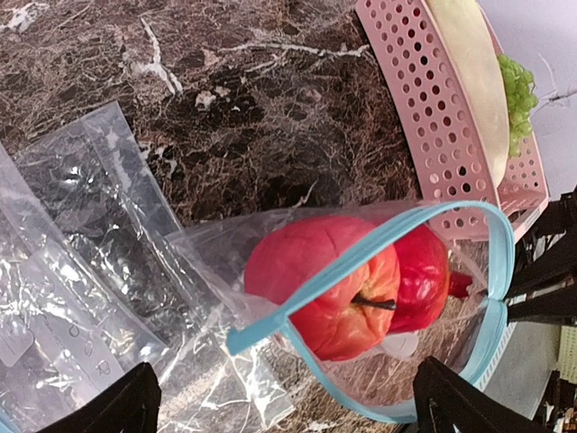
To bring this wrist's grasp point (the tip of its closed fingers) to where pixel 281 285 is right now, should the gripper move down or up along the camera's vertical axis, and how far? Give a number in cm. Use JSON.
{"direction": "up", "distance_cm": 2.9}

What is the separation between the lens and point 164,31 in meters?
0.183

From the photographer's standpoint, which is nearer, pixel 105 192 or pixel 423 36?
pixel 105 192

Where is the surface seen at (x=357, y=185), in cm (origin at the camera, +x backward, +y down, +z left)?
(-24.4, -2.6, -6.2)

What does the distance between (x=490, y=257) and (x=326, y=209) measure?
0.125 meters

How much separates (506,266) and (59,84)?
270 millimetres

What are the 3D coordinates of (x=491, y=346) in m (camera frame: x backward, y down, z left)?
(-0.112, 0.060, -0.098)

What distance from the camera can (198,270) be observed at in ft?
0.577

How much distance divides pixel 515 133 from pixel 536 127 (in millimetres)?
386

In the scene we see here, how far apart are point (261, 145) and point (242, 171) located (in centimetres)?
2.4

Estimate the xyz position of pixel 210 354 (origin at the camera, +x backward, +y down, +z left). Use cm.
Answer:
(-17.2, 8.3, 4.2)

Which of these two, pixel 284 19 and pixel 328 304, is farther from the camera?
pixel 284 19

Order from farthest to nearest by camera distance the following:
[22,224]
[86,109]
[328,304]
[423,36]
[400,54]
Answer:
[400,54] → [423,36] → [86,109] → [22,224] → [328,304]

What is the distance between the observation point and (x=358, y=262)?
9.4 centimetres

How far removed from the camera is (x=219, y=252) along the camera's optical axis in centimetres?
18.3

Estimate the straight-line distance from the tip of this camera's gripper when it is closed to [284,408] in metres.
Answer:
0.126

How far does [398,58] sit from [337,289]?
24.9 cm

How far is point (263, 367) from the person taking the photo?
0.607 ft

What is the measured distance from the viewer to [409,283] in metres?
0.142

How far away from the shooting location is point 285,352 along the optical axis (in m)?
0.197

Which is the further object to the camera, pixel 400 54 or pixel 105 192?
pixel 400 54

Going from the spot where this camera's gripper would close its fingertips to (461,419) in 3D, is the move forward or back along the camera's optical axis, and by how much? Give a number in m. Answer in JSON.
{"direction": "back", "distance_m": 0.031}

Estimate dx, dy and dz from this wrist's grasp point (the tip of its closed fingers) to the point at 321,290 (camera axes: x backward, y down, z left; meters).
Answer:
(0.000, -0.032, -0.010)

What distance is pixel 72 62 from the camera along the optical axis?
152 millimetres

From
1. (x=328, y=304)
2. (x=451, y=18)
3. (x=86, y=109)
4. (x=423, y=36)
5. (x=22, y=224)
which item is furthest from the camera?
(x=423, y=36)

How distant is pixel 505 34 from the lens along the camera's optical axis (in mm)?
461

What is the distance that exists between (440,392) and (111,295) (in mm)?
162
